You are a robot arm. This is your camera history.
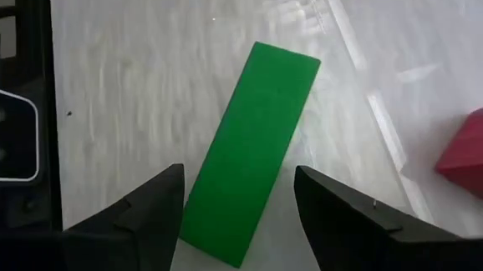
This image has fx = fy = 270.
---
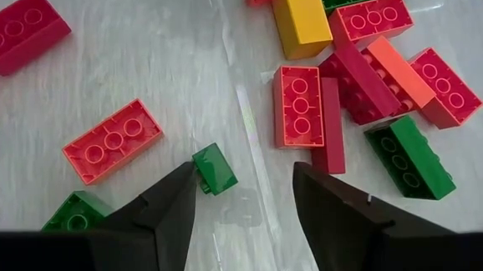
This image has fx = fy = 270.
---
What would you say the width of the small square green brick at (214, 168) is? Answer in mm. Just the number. 20
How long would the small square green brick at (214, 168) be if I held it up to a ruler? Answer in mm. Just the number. 32
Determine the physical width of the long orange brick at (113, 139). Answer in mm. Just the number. 34
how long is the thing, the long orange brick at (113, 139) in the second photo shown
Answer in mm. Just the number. 64
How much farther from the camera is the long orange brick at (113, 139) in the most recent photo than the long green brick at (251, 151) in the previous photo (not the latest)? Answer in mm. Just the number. 85
